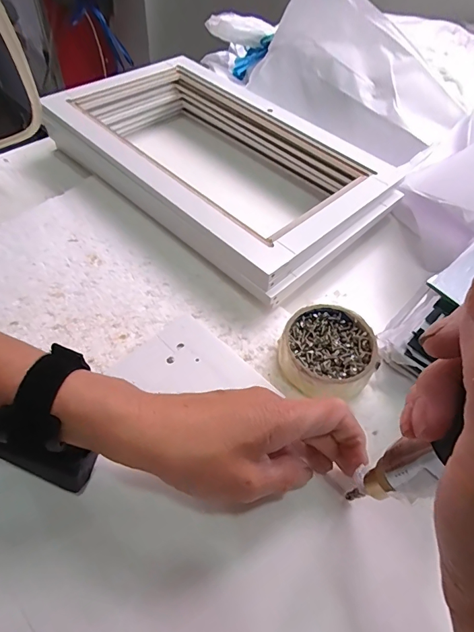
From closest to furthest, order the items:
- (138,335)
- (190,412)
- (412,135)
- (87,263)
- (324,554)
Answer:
(190,412)
(324,554)
(138,335)
(87,263)
(412,135)

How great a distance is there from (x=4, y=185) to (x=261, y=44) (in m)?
0.48

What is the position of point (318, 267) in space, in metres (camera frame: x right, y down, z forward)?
(0.091, -0.054, 0.440)

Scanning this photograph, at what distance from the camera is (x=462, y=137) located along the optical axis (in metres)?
0.54

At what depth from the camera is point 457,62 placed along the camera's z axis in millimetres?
602

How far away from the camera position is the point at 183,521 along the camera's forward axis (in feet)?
0.90

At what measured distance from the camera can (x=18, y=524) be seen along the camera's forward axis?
0.27m

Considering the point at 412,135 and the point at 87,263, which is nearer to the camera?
the point at 87,263

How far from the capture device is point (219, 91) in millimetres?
612

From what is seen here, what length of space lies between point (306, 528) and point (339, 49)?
2.022 feet

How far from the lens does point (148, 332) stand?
15.27 inches

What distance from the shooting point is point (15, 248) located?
0.44 m

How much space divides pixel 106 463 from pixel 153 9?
1558 millimetres

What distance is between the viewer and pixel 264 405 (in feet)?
0.84

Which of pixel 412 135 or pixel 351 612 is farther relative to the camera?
pixel 412 135

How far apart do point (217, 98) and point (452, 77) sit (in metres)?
0.35

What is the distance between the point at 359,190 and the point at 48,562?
456mm

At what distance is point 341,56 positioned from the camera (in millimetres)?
572

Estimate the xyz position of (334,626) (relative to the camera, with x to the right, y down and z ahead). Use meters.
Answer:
(0.061, 0.193, 0.246)

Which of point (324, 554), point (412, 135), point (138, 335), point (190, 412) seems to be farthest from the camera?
point (412, 135)

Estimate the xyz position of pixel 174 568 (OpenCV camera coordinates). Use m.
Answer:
(-0.041, 0.166, 0.260)

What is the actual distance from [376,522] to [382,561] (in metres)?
0.02

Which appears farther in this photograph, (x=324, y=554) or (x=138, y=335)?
(x=138, y=335)
